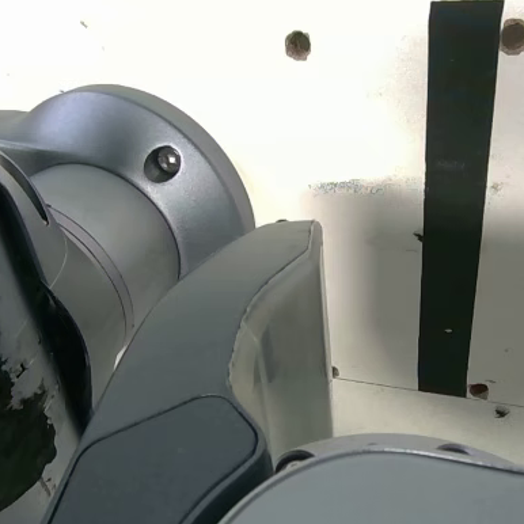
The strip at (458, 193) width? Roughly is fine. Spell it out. two centimetres
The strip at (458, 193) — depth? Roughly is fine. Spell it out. eighteen centimetres
